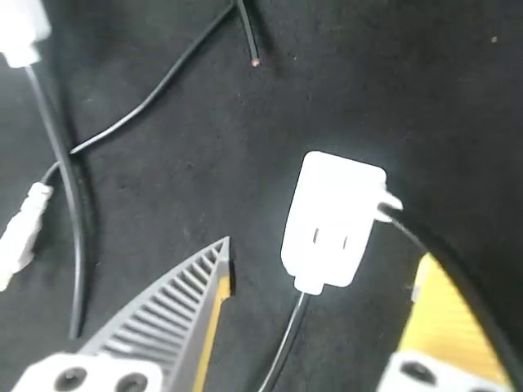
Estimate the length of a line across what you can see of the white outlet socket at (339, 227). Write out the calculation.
Real span ≈ 4.9 cm
Edge pixels: (325, 284), (357, 162)
Span in pixels = √((357 - 325)² + (284 - 162)²) = 126 px
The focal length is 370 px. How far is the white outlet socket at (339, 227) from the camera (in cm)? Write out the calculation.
Distance from the camera = focal length · real span / span in pixels = 370 · 4.9 / 126 = 14.4 cm
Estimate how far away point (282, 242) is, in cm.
16.6
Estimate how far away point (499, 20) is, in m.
0.15
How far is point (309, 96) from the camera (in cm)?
16.0
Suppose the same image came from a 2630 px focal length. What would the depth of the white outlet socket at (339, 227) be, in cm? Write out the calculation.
Distance from the camera = focal length · real span / span in pixels = 2630 · 4.9 / 126 = 102.3 cm
